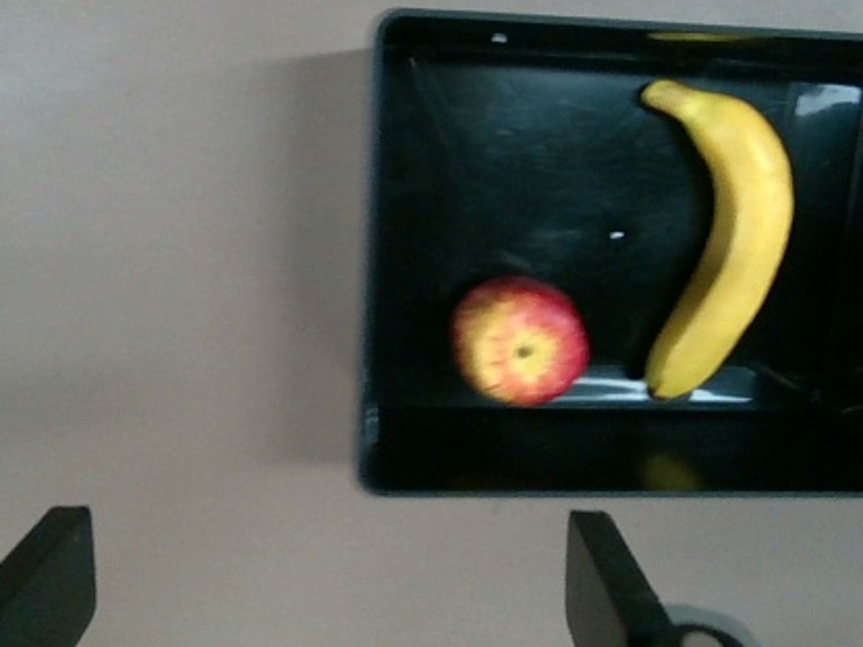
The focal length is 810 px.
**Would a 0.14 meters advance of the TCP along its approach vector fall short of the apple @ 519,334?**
yep

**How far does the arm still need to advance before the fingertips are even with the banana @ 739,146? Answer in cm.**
30 centimeters

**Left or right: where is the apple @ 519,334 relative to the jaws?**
right

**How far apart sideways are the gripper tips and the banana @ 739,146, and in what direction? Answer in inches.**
8 inches right

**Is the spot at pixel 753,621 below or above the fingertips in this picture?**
below

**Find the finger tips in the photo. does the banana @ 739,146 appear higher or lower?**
higher

